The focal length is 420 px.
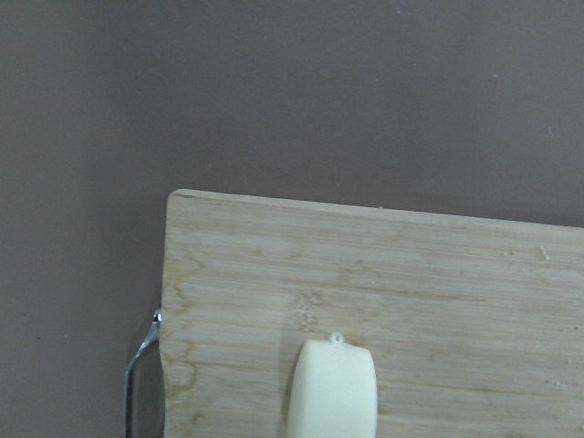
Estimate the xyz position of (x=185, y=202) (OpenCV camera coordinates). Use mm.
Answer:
(-51, -7, 202)

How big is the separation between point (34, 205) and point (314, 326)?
0.16m

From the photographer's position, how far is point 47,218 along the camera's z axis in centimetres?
22.1

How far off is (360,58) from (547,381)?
190 mm

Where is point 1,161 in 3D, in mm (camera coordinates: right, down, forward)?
(-150, -29, 217)

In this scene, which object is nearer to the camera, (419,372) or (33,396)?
(419,372)

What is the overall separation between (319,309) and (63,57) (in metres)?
0.18

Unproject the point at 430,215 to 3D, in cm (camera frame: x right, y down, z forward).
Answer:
(6.7, -0.1, 20.5)

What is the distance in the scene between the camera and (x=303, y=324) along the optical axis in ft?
0.69

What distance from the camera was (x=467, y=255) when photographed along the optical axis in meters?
0.21

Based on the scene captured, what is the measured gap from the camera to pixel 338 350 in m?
0.20

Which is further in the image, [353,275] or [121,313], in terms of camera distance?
[121,313]

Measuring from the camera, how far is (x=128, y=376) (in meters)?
0.23

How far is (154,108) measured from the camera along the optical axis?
0.21 m

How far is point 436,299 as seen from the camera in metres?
0.21

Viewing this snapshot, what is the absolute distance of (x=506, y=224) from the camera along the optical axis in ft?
0.67

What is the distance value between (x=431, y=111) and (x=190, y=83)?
0.12 meters

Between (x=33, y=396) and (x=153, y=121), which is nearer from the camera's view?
(x=153, y=121)

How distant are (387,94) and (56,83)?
0.545 feet

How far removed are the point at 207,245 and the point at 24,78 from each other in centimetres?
12.5

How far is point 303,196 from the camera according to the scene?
0.22 meters
